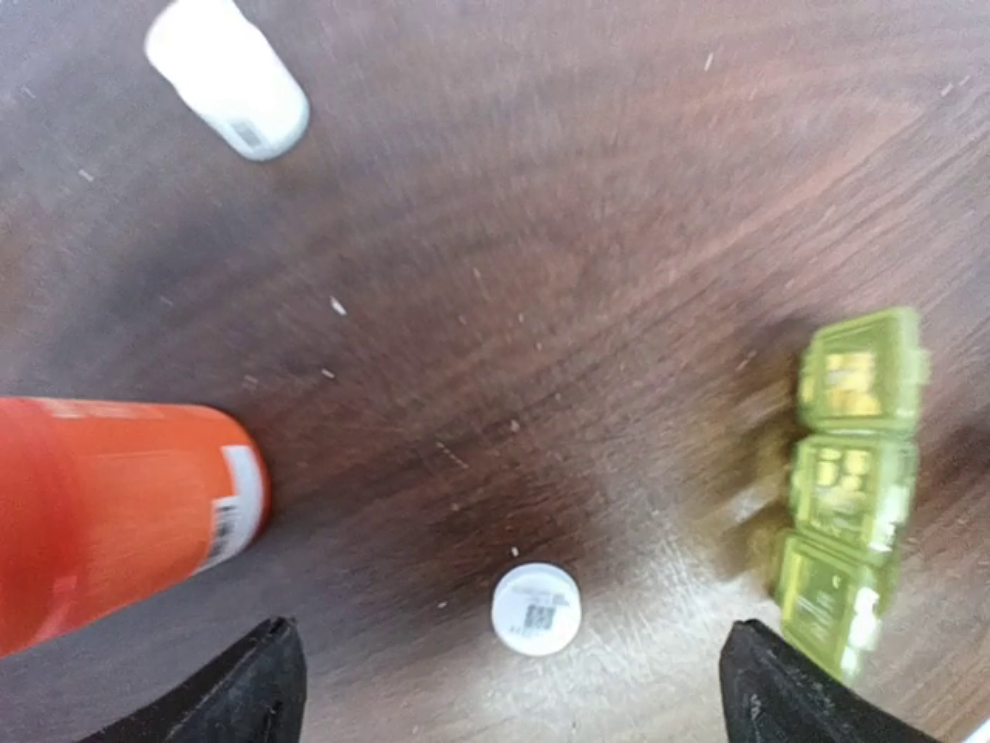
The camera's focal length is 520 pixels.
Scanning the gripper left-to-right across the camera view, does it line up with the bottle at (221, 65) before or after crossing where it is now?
before
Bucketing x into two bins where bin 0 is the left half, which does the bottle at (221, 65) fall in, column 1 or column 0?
column 0
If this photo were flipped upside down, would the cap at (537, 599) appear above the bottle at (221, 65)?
yes
